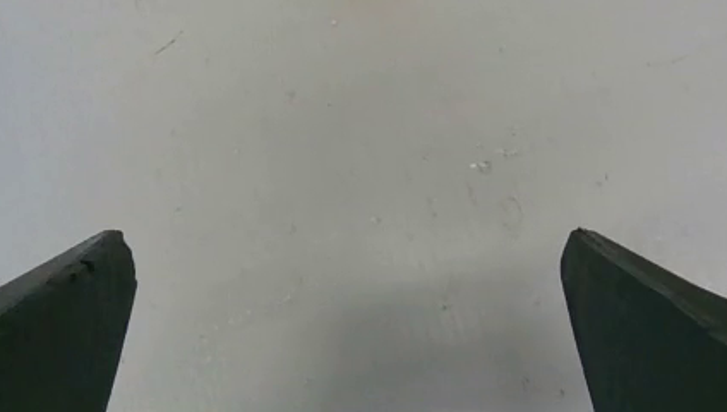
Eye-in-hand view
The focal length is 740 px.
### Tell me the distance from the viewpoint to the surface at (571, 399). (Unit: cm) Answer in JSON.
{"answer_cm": 23.2}

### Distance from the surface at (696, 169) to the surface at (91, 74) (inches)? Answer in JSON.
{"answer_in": 8.9}

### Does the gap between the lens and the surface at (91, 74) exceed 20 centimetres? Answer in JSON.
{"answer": true}

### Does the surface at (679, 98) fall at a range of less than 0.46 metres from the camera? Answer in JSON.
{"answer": true}

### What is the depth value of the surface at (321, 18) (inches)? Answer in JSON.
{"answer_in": 10.9}

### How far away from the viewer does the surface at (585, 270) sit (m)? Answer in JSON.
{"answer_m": 0.139}

